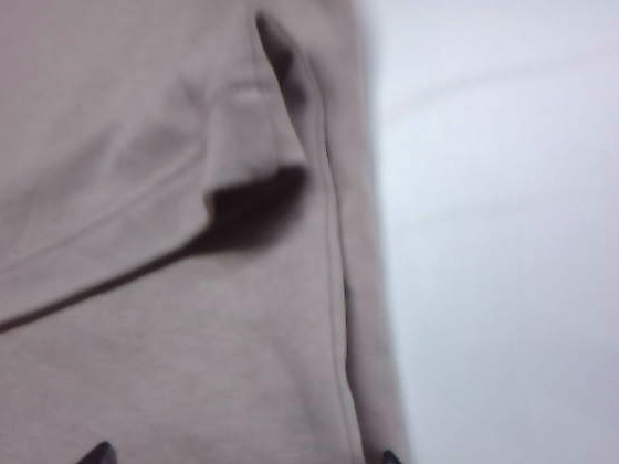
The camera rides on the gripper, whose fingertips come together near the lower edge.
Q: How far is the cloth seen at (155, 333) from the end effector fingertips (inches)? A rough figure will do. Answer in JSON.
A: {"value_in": 3}
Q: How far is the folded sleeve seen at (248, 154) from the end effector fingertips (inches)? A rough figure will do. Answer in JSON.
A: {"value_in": 3}
